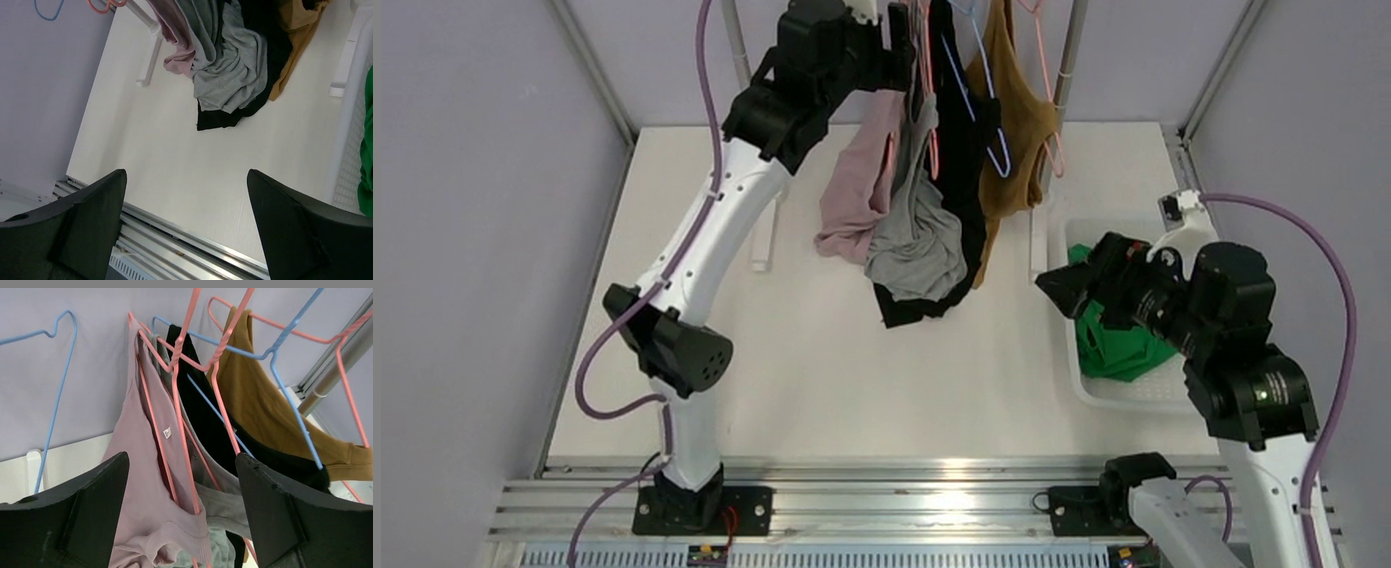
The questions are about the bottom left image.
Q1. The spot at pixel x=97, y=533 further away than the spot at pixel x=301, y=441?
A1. Nope

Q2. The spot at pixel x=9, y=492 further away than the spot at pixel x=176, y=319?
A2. Yep

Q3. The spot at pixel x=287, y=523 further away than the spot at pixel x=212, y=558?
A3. Nope

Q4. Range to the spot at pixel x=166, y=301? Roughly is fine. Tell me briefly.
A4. 36 cm.

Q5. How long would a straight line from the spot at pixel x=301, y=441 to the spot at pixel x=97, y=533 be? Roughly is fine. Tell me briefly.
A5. About 30 cm, straight-line.

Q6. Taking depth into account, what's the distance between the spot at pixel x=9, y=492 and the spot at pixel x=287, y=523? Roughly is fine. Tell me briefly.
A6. That's roughly 62 cm.

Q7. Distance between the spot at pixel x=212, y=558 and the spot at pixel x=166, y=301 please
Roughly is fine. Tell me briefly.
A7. Straight line: 48 cm.

